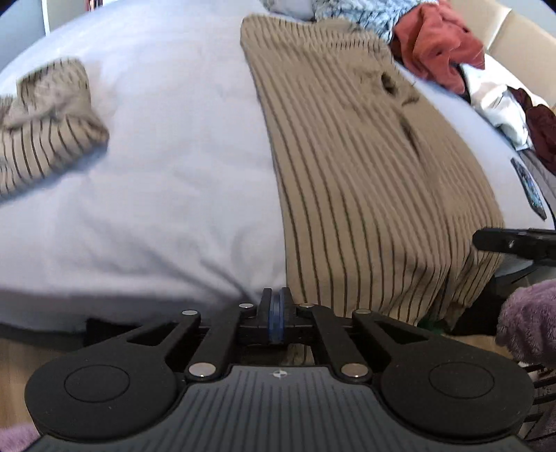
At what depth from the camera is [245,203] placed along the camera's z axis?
196 millimetres

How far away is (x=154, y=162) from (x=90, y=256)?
0.098m

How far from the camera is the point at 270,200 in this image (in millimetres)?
199

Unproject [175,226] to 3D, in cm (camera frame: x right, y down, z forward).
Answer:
(-7.7, -0.3, 17.9)

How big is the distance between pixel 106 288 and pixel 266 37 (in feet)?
1.473

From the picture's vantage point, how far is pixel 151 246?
0.168 metres

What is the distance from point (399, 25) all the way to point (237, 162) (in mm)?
636

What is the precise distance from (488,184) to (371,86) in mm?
228

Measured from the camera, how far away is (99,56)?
307mm

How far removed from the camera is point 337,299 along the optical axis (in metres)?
0.179

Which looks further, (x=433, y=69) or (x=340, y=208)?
(x=433, y=69)

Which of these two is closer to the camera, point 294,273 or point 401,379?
point 401,379

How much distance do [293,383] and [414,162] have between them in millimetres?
279

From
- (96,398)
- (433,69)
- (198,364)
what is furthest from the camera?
(433,69)

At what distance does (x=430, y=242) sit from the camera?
0.710 feet

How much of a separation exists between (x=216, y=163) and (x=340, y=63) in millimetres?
298

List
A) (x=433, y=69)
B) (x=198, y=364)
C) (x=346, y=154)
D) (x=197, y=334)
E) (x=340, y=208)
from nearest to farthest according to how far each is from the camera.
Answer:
(x=198, y=364) → (x=197, y=334) → (x=340, y=208) → (x=346, y=154) → (x=433, y=69)

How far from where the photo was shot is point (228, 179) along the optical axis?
20.5cm

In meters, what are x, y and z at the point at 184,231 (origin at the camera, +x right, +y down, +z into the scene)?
(-0.071, 0.000, 0.179)

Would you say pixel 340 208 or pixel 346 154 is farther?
pixel 346 154

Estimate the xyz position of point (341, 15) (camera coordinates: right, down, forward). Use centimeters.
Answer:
(15.4, -54.5, 47.3)

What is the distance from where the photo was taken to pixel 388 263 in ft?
0.644

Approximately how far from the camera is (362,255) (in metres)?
0.192
